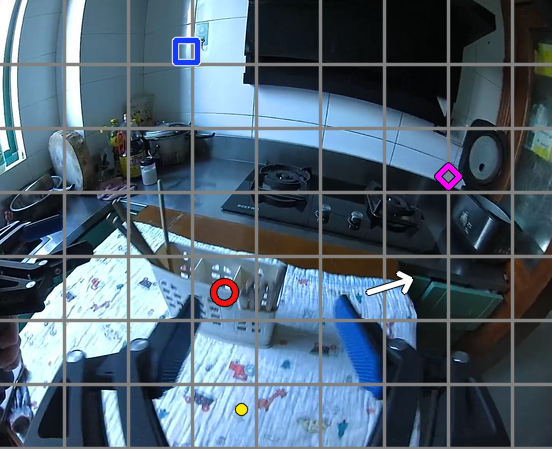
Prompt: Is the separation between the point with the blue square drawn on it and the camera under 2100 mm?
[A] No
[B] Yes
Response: B

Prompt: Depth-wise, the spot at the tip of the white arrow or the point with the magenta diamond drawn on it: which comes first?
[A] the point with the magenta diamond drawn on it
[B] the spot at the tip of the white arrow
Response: B

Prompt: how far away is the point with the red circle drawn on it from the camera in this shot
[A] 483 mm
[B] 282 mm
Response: B

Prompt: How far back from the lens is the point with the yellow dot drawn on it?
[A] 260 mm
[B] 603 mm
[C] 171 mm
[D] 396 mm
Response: A

